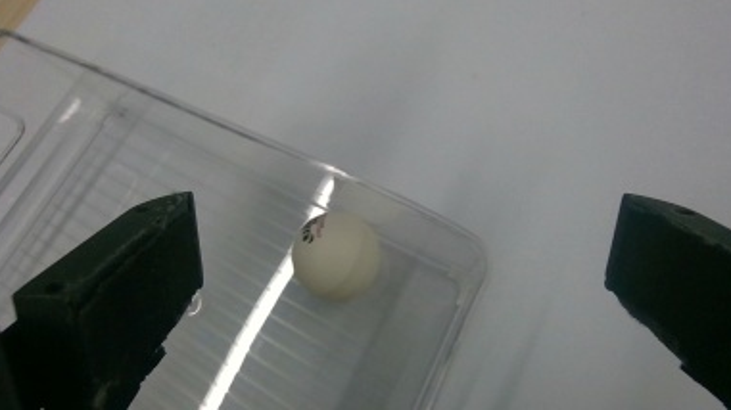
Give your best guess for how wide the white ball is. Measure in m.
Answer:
~0.040 meters
